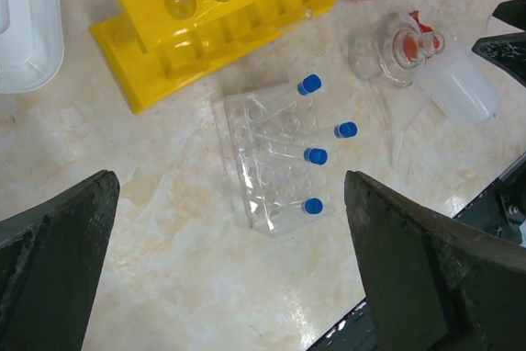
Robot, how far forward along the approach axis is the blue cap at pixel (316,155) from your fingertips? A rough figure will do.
Approx. 11 centimeters.
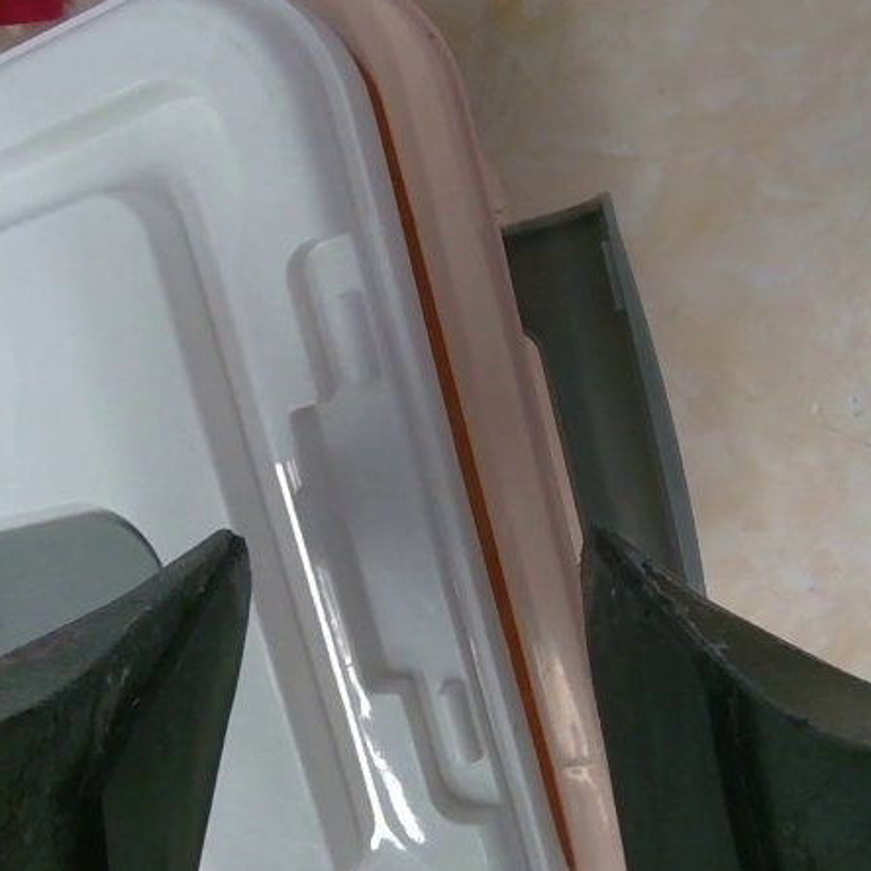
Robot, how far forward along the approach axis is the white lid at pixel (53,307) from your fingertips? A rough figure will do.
Approx. 4 centimeters.
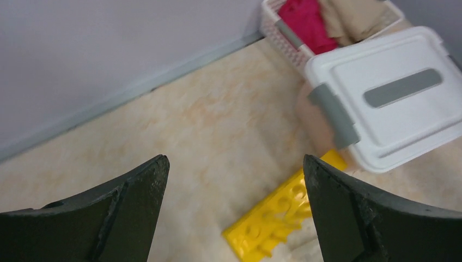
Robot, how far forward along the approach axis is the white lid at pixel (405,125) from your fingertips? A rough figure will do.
Approx. 16 centimeters.
